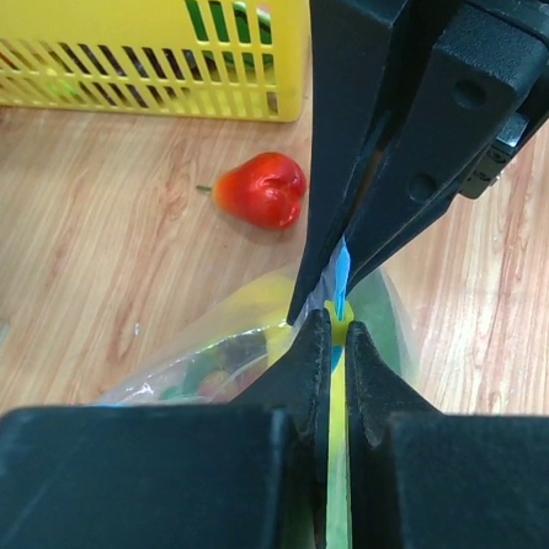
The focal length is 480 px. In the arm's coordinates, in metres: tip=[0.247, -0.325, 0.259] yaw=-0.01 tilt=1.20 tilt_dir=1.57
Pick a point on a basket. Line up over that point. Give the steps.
Basket: at (192, 41)
Spot straight below the gripper: (350, 390)
Offset right in the picture ~ -0.113 m
Offset up in the picture ~ 0.226 m
Picture right, in the arm's axes = (cos(yaw), sin(yaw)) = (cos(-0.01), sin(-0.01)) = (1.000, -0.010)
Picture up, in the arm's axes = (-sin(yaw), cos(yaw)) = (0.010, 1.000)
Move = offset right * picture right + offset up * picture up = -0.113 * (1.000, -0.010) + 0.226 * (0.010, 1.000) = (-0.111, 0.227) m
New position = tip + move = (0.247, -0.325) + (-0.111, 0.227) = (0.136, -0.098) m
Distance to move = sqrt((-0.111)**2 + 0.227**2) = 0.253 m
Lined up before moving (within 0.02 m)? 0.253 >= 0.02, so no
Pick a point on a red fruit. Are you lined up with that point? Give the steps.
Red fruit: at (264, 191)
Spot straight below the gripper: (350, 390)
Offset right in the picture ~ -0.068 m
Offset up in the picture ~ 0.144 m
Picture right, in the arm's axes = (cos(yaw), sin(yaw)) = (cos(-0.01), sin(-0.01)) = (1.000, -0.010)
Picture up, in the arm's axes = (-sin(yaw), cos(yaw)) = (0.010, 1.000)
Move = offset right * picture right + offset up * picture up = -0.068 * (1.000, -0.010) + 0.144 * (0.010, 1.000) = (-0.067, 0.145) m
New position = tip + move = (0.247, -0.325) + (-0.067, 0.145) = (0.180, -0.180) m
Distance to move = sqrt((-0.067)**2 + 0.145**2) = 0.160 m
Lined up (within 0.02 m)? 0.160 >= 0.02, so no
